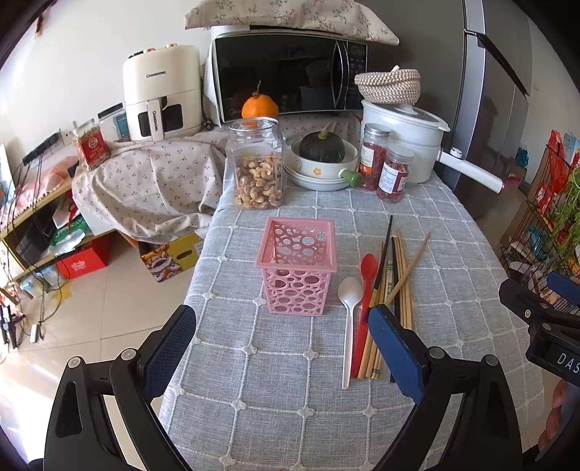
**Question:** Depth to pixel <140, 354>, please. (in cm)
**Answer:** The camera is 6.4cm from pixel <140, 354>.

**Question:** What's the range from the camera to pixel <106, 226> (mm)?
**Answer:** It's about 537mm away.

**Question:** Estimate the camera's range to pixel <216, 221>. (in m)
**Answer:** It's roughly 0.417m from the lens.

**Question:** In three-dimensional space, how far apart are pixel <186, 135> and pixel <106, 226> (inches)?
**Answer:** Roughly 15.0in in a straight line.

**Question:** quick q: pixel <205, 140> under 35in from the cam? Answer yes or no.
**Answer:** Yes.

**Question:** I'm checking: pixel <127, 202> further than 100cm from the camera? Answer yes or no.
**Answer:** No.

